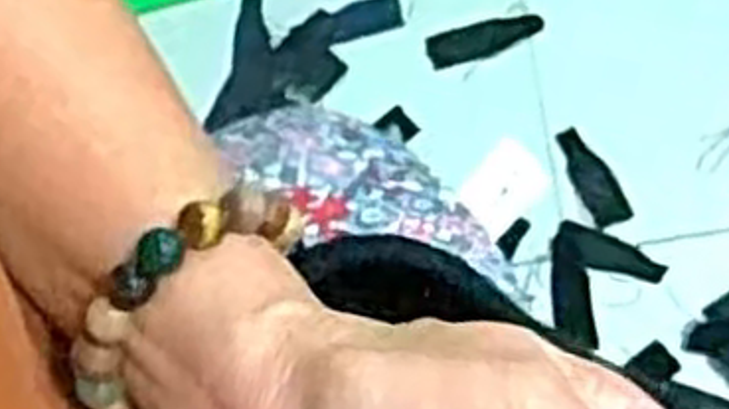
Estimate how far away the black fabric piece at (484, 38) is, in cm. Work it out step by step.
Edges: (426, 55), (544, 24)
Actual span: about 8.2 cm
Span in the image = sqrt((544 - 426)^2 + (55 - 24)^2) = 122 px
Focal length: about 1400 px
Depth = focal length * actual span / span in the image = 1400 * 8.2 / 122 = 94.1 cm
